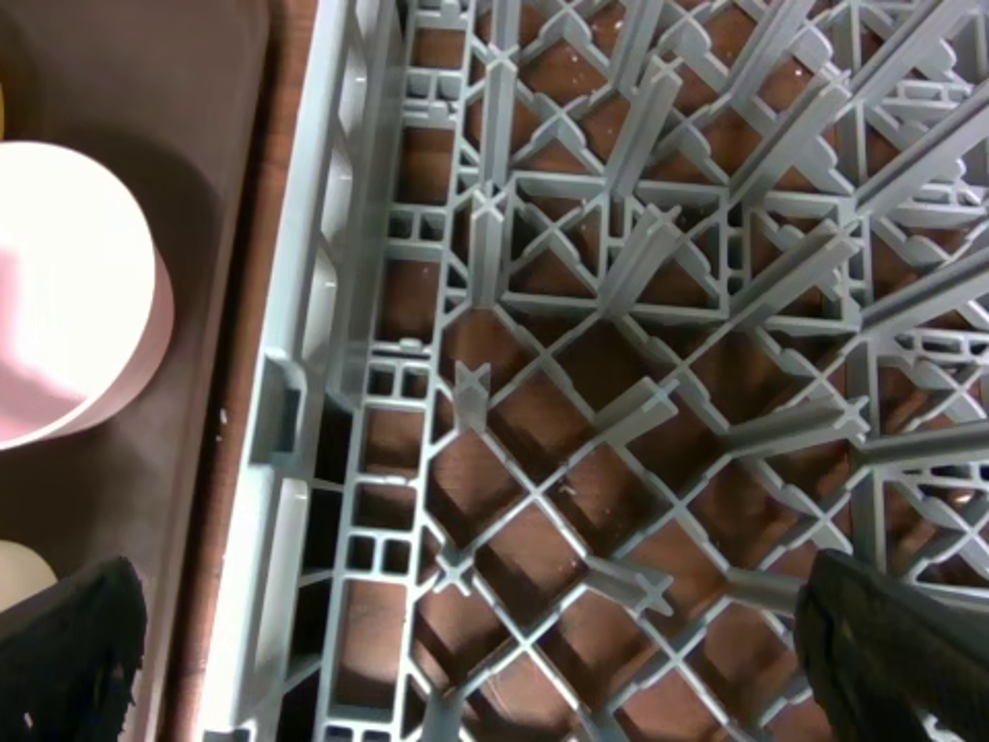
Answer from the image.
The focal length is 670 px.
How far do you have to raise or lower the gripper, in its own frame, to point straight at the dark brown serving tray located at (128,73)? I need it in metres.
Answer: Up by 0.068 metres.
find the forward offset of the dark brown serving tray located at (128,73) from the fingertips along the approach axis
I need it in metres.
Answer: Roughly 0.273 metres.
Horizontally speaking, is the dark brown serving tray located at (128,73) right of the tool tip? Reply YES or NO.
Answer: NO.
